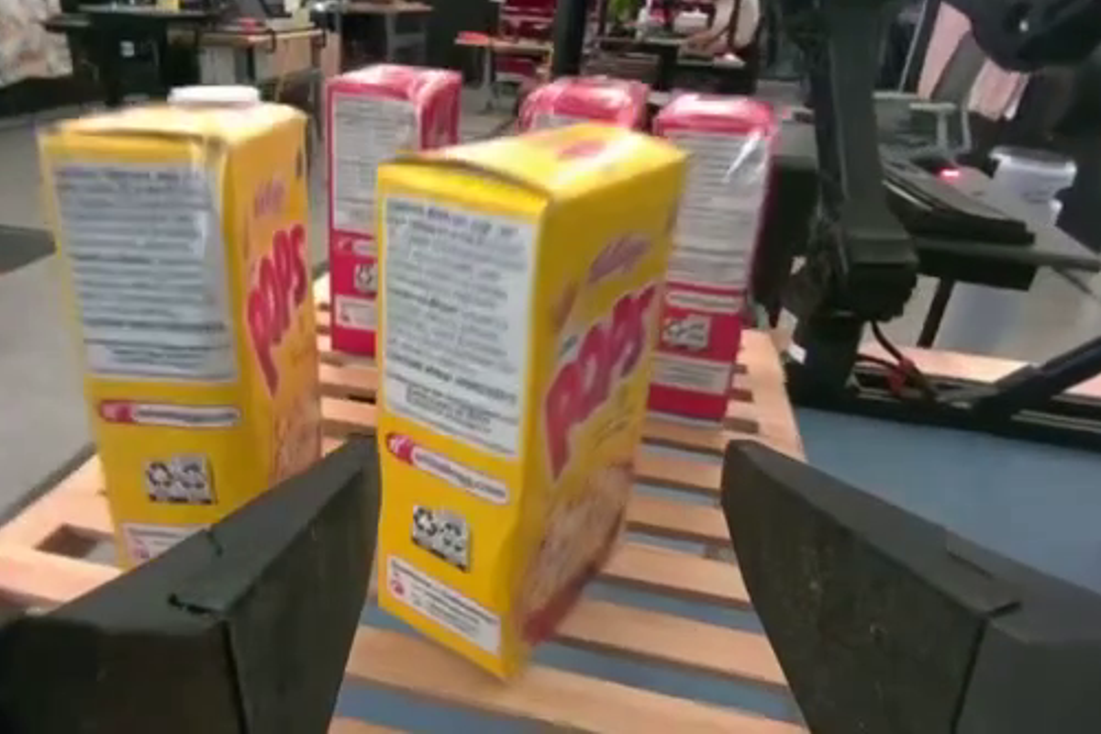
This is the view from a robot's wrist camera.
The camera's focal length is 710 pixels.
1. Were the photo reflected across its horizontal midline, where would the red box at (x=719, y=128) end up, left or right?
Right.
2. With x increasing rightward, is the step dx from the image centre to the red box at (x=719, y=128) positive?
Yes.
